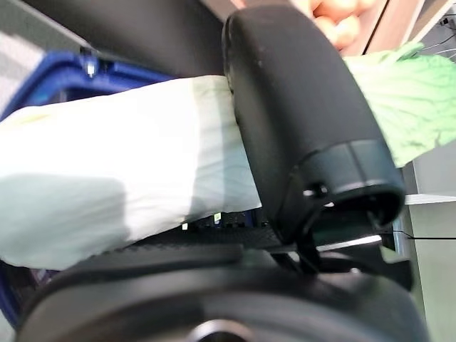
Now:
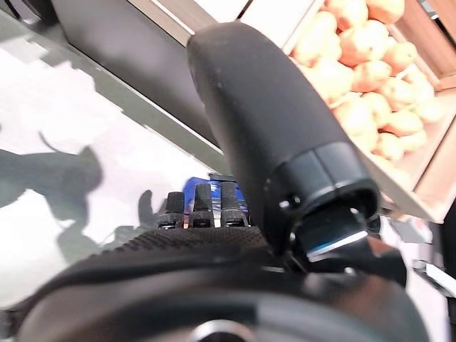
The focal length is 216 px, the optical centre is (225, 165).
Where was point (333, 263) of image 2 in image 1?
on the gripper
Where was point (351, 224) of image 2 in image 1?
on the gripper
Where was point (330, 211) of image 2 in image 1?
on the gripper
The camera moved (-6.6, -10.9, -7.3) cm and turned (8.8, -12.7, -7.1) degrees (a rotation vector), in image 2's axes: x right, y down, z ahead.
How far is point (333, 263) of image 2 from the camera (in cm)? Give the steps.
Same point in image 1: it moves with the camera, so can't triangulate
Depth ≈ 5.4 cm
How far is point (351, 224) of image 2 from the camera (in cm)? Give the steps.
Same point in image 1: it moves with the camera, so can't triangulate
Depth ≈ 5.6 cm
